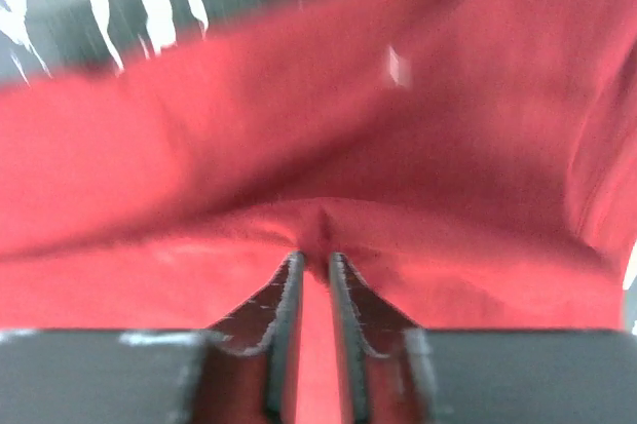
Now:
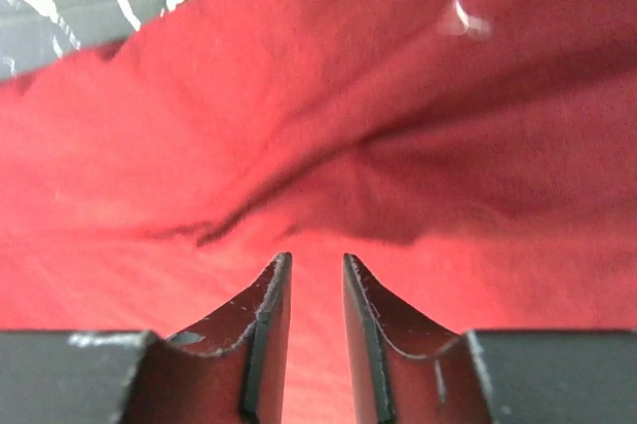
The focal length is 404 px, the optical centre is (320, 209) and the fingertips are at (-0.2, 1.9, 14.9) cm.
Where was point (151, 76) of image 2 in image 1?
[141, 102]
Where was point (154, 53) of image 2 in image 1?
[144, 83]
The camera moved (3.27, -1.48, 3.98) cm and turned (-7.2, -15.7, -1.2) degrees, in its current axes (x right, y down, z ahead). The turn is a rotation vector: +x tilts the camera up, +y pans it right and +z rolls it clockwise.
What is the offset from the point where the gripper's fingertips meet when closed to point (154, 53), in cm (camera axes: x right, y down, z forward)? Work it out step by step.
In image 1: (144, 83)
Lens distortion: small
Without the rotation = (144, 83) rotated by (7.2, 15.7, 1.2) degrees = (262, 34)
Parallax in x = 262 - 154 = 108 px
Pixels from centre = 262 - 320 = -58 px
Depth = (focal length × move right - pixels from centre × move ahead) / parallax = (404 × 3.27 - (-58) × 3.98) / 108 = (1321.08 - (-230.84)) / 108 = 1551.92 / 108 = 14.4 cm
Right of the camera = (x - centre x) × depth / focal length = (154 - 320) × 14.4 / 404 = -5.9 cm
Down from the camera = (y - centre y) × depth / focal length = (53 - 209) × 14.4 / 404 = -5.6 cm
Offset = (right, down, depth) - fingertips = (-5.9, -5.6, 14.4) - (-0.2, 1.9, 14.9) = (-5.7, -7.5, -0.5) cm
Between the fingers? no
